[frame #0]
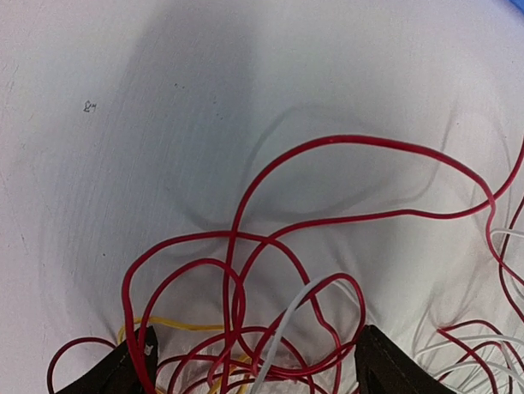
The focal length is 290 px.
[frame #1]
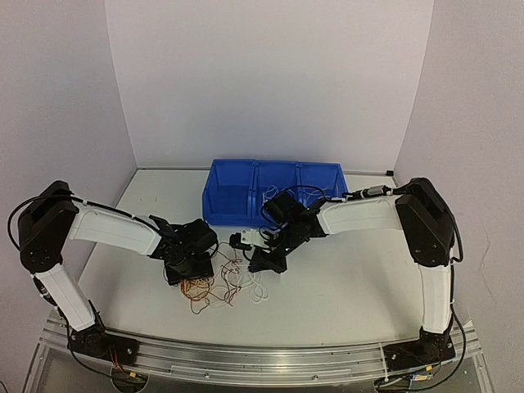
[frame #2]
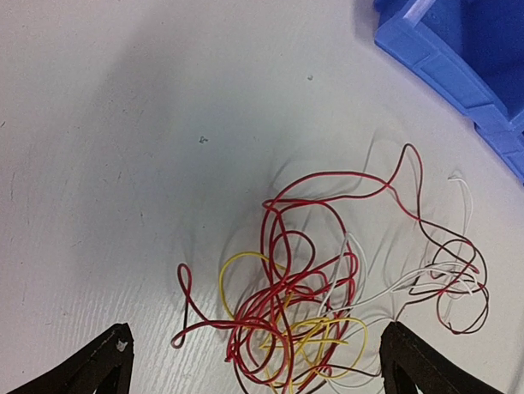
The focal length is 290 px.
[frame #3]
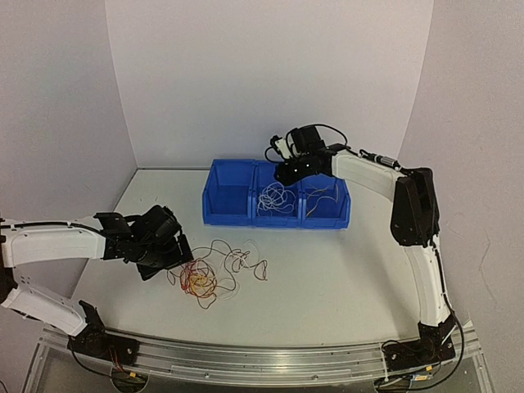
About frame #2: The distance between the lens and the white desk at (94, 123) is 15.1 cm.
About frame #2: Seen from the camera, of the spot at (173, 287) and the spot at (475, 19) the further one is the spot at (475, 19).
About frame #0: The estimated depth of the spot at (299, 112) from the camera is 9.4 cm.
